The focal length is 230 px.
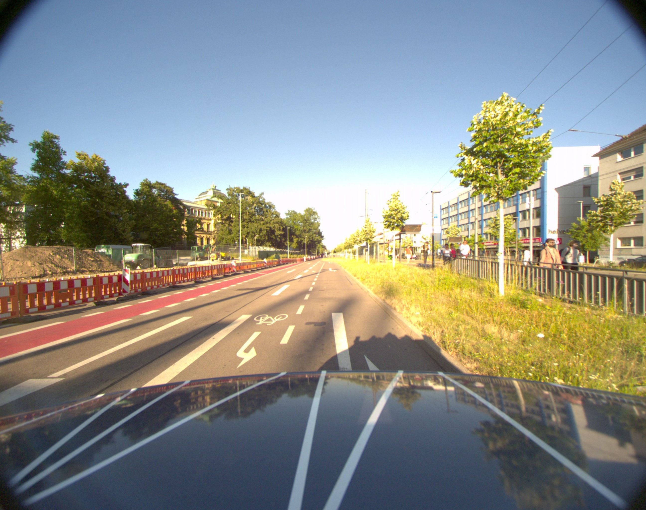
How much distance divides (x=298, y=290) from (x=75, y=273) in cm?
1710

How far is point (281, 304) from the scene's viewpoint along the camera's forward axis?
7.85 meters

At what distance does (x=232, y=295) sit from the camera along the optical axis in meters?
9.97

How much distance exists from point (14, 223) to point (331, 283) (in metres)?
57.3

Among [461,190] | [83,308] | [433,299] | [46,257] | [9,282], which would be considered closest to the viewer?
[461,190]

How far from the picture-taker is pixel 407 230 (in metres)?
18.8

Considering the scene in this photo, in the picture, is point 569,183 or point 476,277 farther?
point 569,183

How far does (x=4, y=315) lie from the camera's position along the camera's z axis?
717 cm

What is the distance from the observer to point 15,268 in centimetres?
1376

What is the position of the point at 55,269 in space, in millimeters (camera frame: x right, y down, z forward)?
(-17927, 798, 15145)

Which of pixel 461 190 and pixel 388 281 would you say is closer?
pixel 461 190

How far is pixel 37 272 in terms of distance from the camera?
46.7 feet

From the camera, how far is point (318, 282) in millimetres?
13805

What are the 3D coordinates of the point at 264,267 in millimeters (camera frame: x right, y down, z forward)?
(-8187, 1304, 30957)

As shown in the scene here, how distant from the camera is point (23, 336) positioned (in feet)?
17.7

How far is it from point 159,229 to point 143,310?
145ft

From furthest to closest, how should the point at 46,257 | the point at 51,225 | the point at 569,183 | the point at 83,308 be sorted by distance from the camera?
the point at 569,183 → the point at 51,225 → the point at 46,257 → the point at 83,308

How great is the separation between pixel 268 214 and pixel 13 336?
71.3 m

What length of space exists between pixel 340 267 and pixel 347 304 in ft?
63.5

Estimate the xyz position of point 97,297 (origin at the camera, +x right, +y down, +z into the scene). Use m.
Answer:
(-10.15, 1.81, 10.14)

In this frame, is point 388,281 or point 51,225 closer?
point 388,281

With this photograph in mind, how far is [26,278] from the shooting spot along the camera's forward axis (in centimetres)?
1354

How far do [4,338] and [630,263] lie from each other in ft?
94.1
